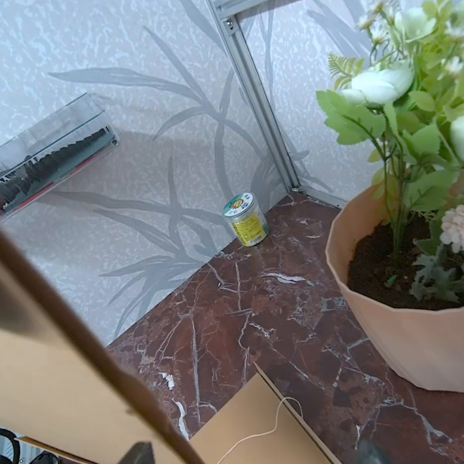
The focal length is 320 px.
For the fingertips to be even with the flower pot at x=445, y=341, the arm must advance 168 millimeters.
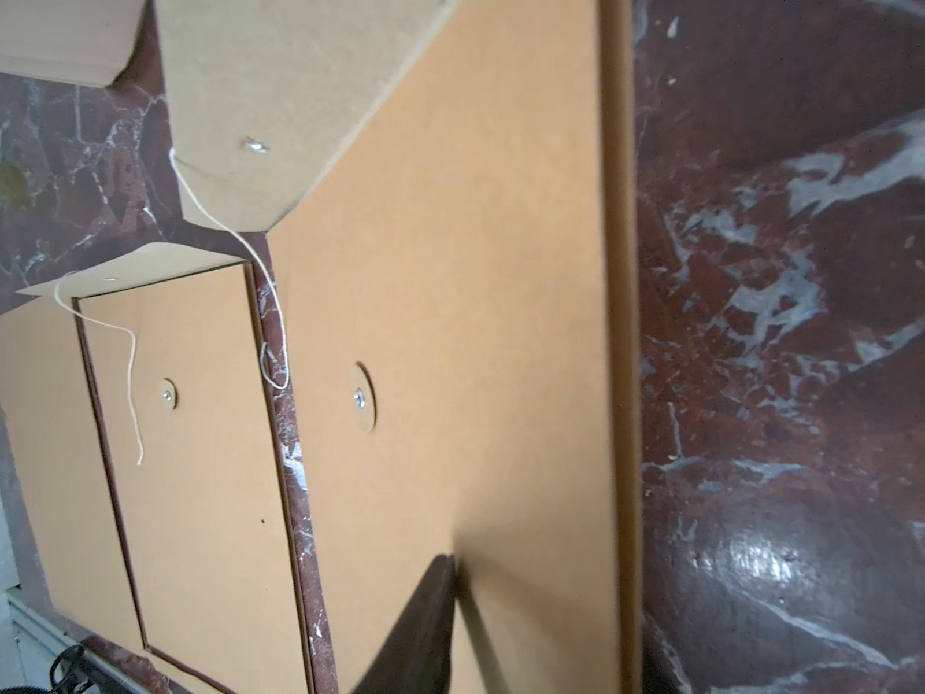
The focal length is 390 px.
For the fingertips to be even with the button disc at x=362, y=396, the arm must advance 63 millimeters.
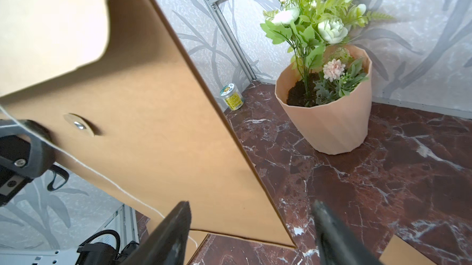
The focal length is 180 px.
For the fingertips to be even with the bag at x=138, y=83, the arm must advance 27 millimeters.
